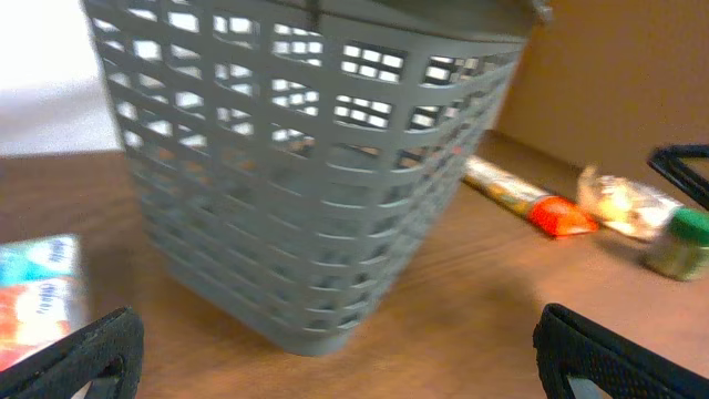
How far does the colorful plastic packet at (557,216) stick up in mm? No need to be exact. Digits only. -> 38
